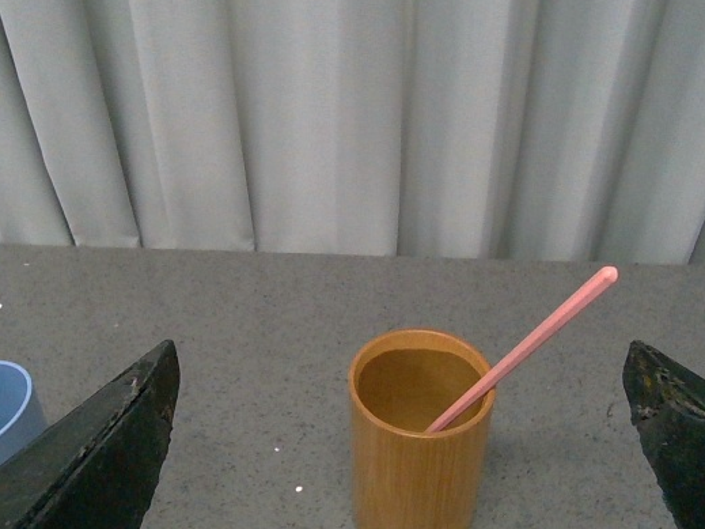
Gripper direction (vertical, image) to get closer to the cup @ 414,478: down.
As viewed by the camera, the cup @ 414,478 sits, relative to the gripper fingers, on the right.
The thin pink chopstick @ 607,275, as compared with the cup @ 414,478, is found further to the right in the image.
